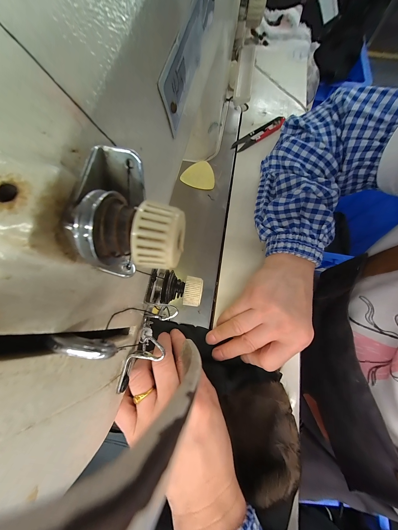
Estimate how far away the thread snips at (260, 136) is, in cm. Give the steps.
Endpoints: (232, 149), (285, 118)
Actual span ≈ 10.7 cm
Apparent span = √((285 - 232)² + (149 - 118)²) = 61 px
Focal length ≈ 180 px
Depth = focal length · actual span / apparent span = 180 · 10.7 / 61 = 31.6 cm
